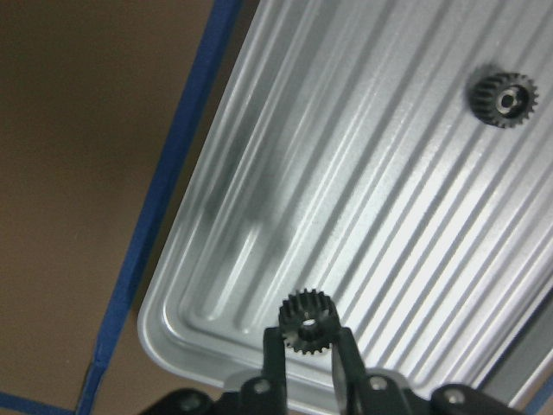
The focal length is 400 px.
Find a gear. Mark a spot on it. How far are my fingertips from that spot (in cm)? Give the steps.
Where the fingertips would meet: at (307, 352), depth ≈ 16.0 cm
Gear: at (502, 99), depth ≈ 16.3 cm
Forward = object depth − fingertip depth = 16.3 − 16.0 = 0.3 cm
Right of the fingertips ≈ 7.9 cm
Down from the fingertips ≈ -10.1 cm
Total distance = √(forward² + right² + down²) = √(0.3² + 7.9² + (-10.1)²) = 12.8 cm
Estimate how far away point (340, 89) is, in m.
0.164
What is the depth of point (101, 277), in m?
0.186
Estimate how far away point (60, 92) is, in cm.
15.8
